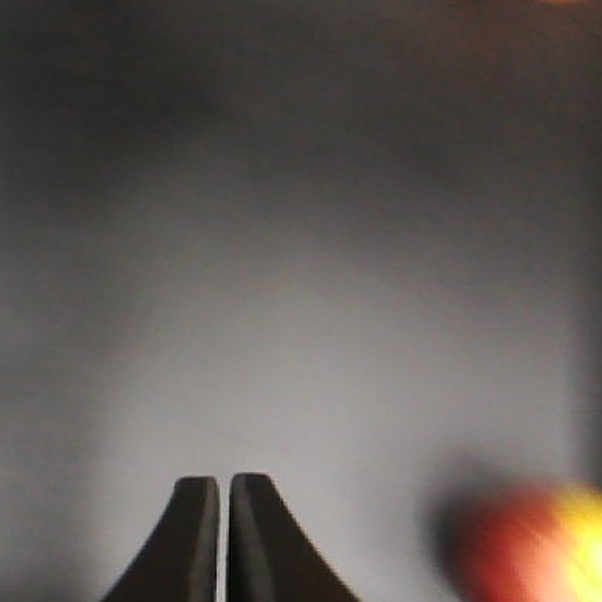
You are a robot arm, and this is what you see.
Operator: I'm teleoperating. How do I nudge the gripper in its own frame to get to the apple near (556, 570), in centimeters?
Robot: 13.1 to the right, 11.9 down and 14.4 forward
